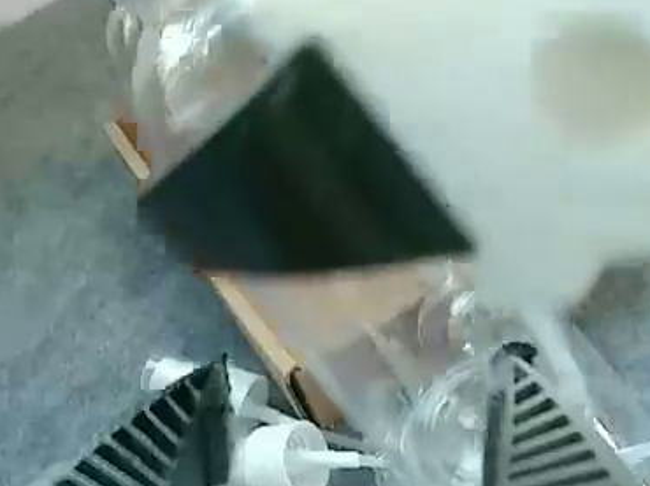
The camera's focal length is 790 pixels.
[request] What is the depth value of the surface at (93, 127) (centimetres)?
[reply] 38.6 centimetres.
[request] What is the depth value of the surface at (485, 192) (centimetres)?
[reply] 6.6 centimetres.
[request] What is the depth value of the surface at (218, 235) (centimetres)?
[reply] 8.2 centimetres.
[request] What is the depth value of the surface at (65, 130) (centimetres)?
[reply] 38.9 centimetres.
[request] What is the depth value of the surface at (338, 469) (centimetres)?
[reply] 25.7 centimetres.
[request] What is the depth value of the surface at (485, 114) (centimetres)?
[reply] 6.3 centimetres.
